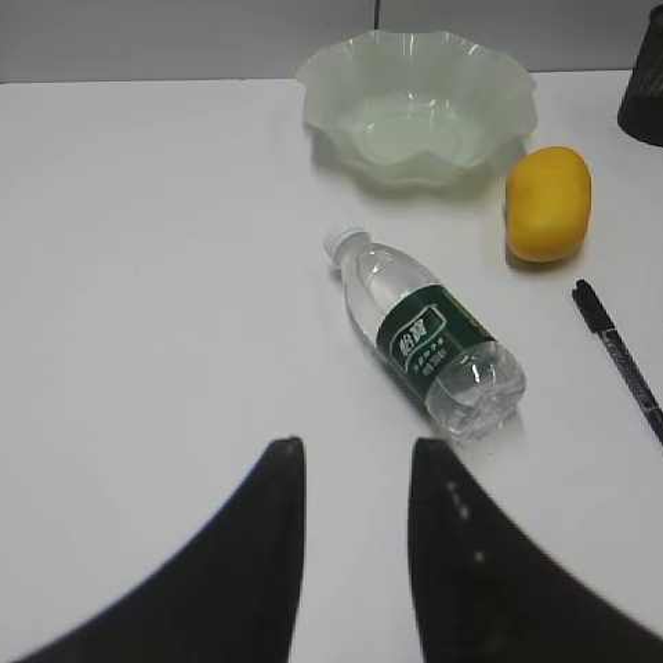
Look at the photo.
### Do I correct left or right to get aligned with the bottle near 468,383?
right

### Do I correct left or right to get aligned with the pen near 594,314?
right

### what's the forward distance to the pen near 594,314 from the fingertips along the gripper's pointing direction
341 millimetres

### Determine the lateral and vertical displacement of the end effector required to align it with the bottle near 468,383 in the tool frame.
68 millimetres right and 101 millimetres down

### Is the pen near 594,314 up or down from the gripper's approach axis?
down

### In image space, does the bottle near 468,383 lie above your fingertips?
yes

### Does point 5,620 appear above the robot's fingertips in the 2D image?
no

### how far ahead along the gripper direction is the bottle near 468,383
242 millimetres

